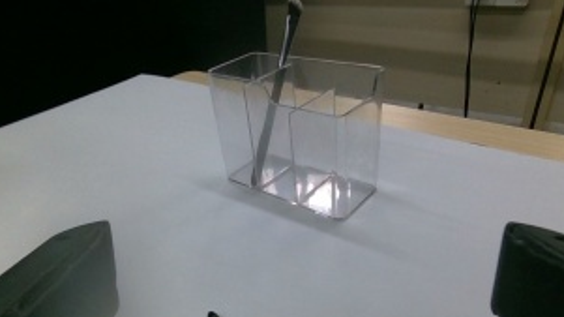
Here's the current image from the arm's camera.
Q1. I'm wondering whether the organiser is less wide than 6 centimetres.
A1. Nope

